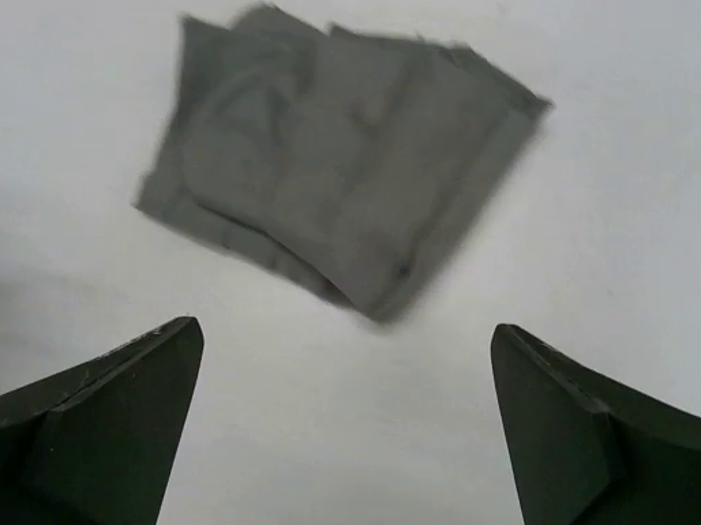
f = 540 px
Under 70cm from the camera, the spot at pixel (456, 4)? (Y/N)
Y

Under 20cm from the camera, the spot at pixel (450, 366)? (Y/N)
N

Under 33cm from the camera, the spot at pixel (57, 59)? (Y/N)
N

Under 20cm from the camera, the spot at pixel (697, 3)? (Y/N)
N

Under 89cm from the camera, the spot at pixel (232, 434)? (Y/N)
Y

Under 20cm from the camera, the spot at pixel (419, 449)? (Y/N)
N

